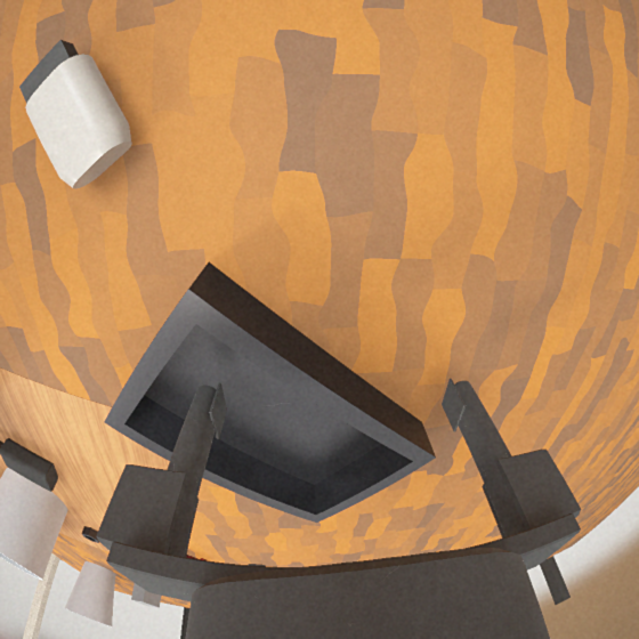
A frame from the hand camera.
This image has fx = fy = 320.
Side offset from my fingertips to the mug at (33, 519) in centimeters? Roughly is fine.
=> left by 25 centimetres
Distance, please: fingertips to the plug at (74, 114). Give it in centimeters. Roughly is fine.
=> ~13 centimetres
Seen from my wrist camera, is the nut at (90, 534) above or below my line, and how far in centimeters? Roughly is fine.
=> down by 22 centimetres
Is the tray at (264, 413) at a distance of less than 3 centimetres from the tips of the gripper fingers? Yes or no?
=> no
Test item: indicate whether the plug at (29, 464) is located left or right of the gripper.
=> left
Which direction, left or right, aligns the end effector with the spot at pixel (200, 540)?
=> left
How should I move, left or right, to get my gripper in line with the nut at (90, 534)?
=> left
